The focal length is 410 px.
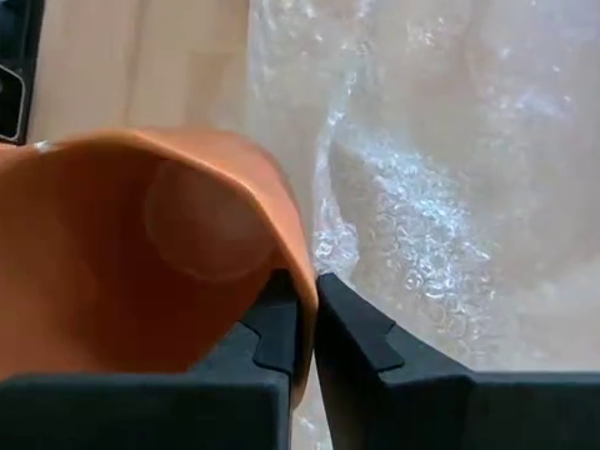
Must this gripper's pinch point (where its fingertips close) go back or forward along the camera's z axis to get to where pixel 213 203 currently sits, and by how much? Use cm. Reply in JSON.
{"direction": "forward", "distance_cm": 3.9}

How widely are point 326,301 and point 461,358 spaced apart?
0.17 meters

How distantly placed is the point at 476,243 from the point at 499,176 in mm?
39

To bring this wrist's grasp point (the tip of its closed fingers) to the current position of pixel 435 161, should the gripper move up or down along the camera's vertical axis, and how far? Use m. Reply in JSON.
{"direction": "up", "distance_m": 0.054}

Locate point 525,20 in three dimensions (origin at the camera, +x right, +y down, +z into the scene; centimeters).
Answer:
(12.9, -11.7, 23.8)

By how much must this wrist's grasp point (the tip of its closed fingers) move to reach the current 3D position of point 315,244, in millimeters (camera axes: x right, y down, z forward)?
(4, -8, 118)

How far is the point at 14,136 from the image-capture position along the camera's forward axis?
22.8cm

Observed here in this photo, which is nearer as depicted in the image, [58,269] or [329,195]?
[58,269]

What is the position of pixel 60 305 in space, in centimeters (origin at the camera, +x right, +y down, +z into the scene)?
(-7.2, 2.4, 11.7)

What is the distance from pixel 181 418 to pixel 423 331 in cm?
20.7

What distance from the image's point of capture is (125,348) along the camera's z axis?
12.6cm

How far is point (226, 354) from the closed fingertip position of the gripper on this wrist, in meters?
0.05

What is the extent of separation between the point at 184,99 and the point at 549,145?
209mm

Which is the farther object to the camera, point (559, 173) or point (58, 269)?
point (559, 173)

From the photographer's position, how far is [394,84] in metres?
0.23

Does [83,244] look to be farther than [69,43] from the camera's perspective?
No

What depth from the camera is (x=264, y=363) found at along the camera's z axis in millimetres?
60

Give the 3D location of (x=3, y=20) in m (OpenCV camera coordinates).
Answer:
(-0.183, -0.126, 0.238)

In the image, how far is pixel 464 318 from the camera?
0.22m

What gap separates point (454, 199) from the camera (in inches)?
9.03

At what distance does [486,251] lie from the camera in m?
0.23

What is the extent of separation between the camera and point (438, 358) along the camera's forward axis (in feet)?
0.21

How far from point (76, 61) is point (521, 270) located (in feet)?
0.94

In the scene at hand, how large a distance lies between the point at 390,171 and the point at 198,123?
115 mm

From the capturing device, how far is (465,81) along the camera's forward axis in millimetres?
235
